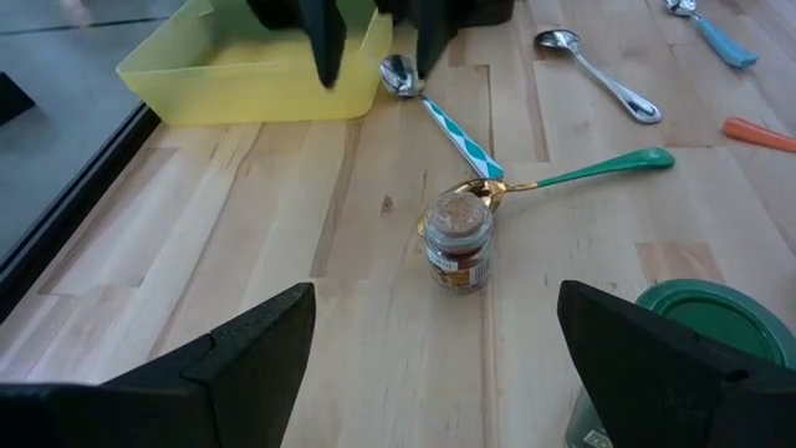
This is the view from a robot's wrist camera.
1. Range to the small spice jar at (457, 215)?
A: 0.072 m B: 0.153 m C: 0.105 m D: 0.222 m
D
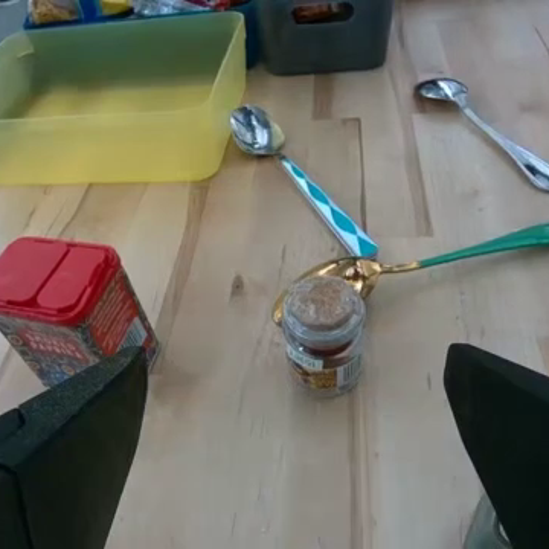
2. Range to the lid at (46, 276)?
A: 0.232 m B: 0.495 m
A
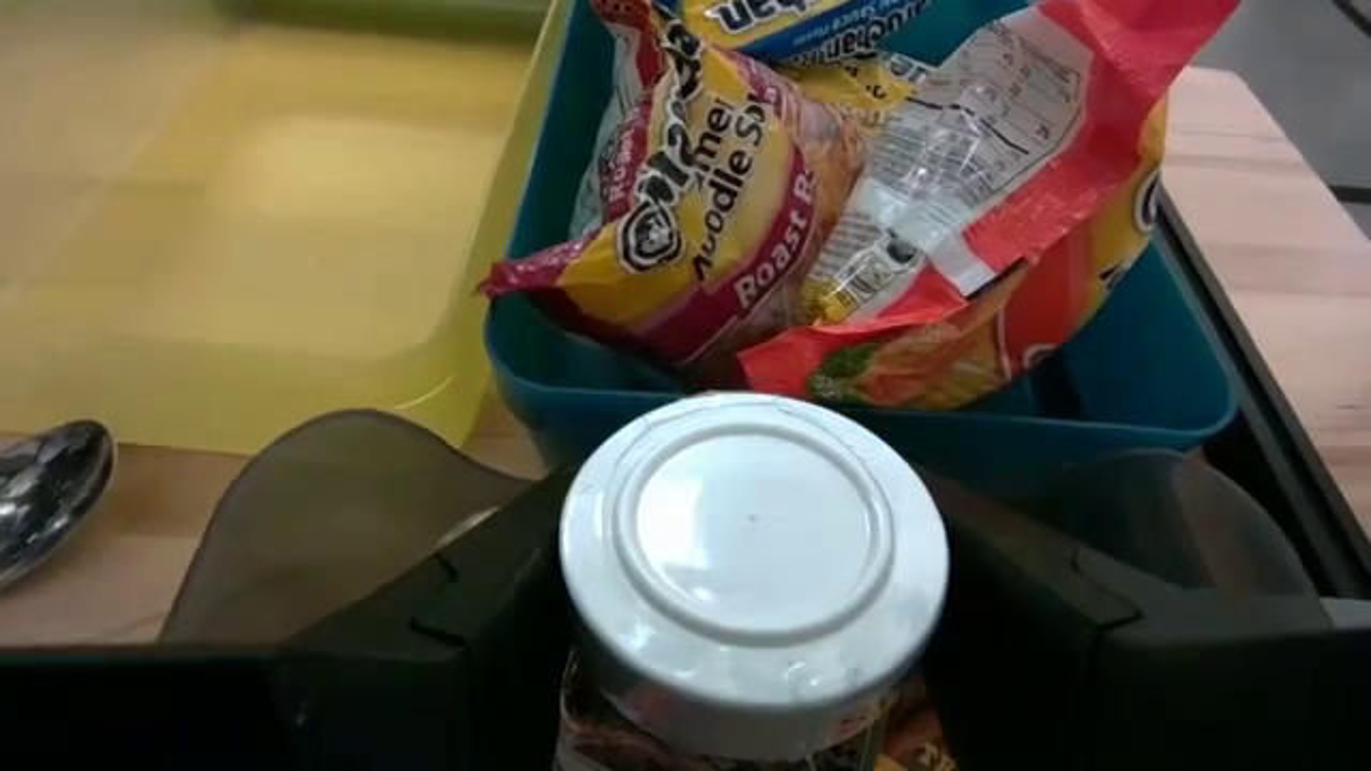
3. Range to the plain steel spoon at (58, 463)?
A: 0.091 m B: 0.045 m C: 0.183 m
C
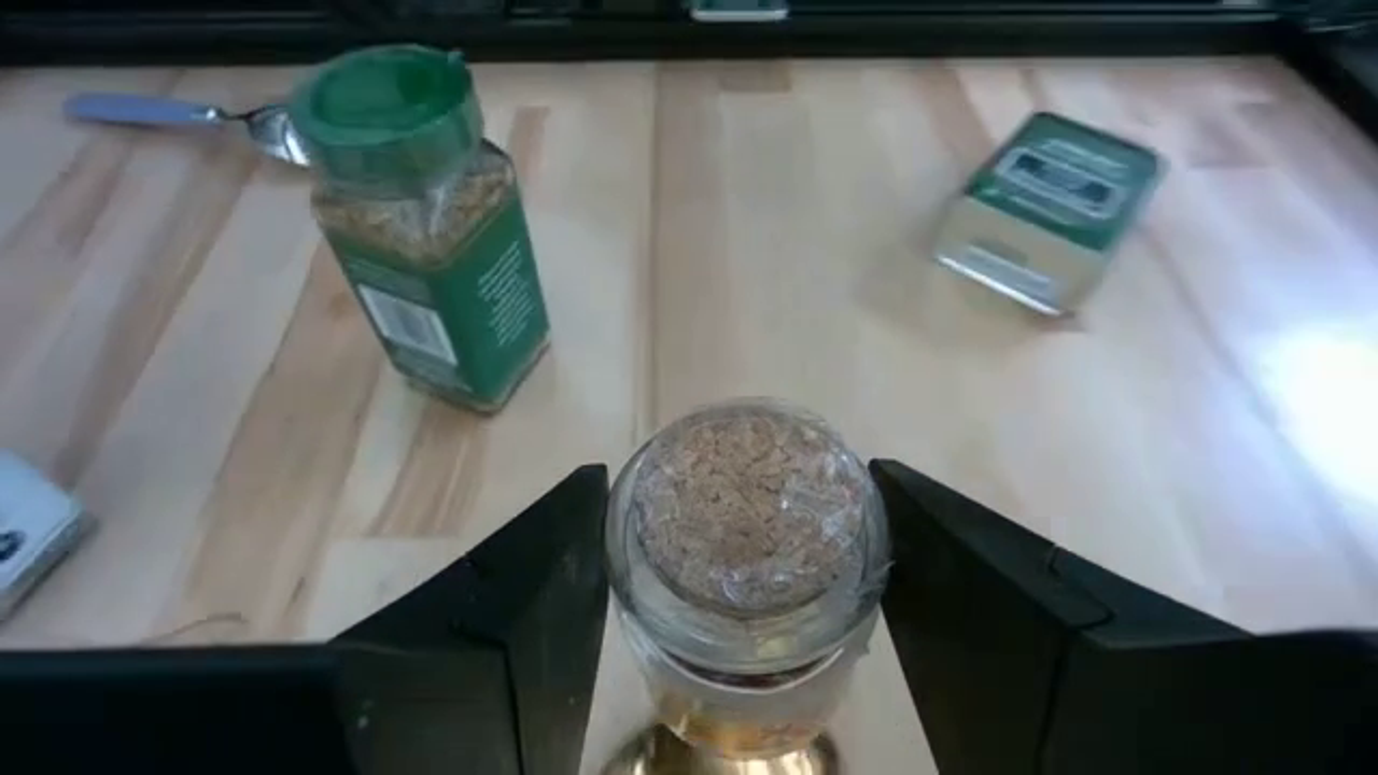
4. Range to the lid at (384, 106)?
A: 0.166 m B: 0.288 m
A
